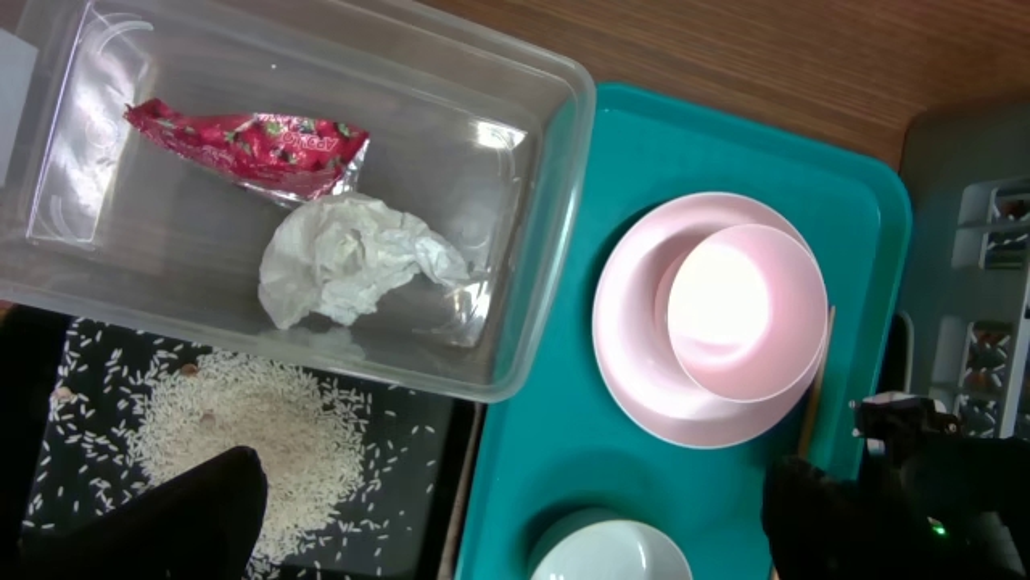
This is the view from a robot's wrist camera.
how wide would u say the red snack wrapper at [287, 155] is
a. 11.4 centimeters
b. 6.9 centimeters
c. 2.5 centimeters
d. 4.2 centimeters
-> d. 4.2 centimeters
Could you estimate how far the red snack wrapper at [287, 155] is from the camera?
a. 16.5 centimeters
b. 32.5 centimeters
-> b. 32.5 centimeters
